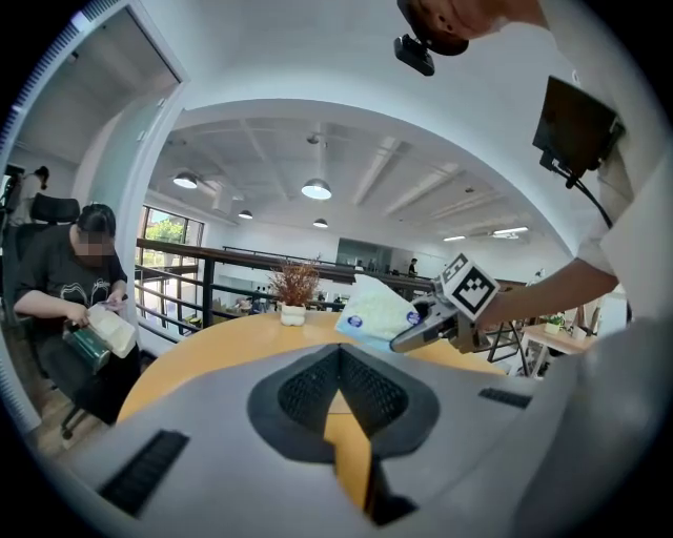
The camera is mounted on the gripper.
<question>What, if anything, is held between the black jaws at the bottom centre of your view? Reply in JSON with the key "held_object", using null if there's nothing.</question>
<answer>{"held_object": null}</answer>
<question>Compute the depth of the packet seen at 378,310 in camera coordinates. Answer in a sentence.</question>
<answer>It's roughly 0.24m from the lens.</answer>
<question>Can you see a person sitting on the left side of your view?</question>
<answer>Yes, on a chair.</answer>
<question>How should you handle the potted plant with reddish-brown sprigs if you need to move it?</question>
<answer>Grip it gently by its white pot and keep it upright, so the delicate sprigs don't snap.</answer>
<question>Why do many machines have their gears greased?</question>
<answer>Grease reduces friction and wear between the gear teeth, so they run smoothly and last longer.</answer>
